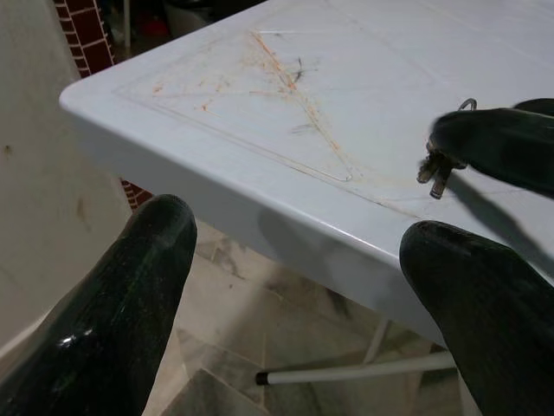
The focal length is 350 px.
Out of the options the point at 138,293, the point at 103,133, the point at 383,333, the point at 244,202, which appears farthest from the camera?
the point at 383,333

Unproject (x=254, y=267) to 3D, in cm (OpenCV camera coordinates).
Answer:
(-7.5, 16.8, 98.1)

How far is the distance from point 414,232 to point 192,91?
0.638 ft

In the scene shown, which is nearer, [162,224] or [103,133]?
[162,224]

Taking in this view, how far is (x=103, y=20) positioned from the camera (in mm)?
595

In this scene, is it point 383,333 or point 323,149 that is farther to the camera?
point 383,333

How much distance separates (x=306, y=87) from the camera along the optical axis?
254 millimetres

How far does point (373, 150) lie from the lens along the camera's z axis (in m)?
0.20

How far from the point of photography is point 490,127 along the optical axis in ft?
0.51

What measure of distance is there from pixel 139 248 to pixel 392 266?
0.370 feet

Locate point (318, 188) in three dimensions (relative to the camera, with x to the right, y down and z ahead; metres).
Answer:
(0.019, -0.009, 0.180)

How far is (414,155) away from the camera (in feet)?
0.66

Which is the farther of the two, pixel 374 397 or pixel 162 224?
pixel 374 397

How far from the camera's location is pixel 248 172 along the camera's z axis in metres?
0.19

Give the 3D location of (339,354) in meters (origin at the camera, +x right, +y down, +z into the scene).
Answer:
(0.139, 0.349, 0.832)

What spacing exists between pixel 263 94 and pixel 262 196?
10.0 centimetres

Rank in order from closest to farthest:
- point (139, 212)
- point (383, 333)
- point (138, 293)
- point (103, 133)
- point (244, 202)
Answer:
point (138, 293)
point (139, 212)
point (244, 202)
point (103, 133)
point (383, 333)

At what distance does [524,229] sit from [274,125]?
0.14 metres

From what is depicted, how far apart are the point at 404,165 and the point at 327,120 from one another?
5.8 centimetres

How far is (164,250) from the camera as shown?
7.6 centimetres

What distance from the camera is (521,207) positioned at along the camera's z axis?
0.18 metres

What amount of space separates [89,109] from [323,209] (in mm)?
163

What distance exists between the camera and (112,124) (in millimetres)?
212
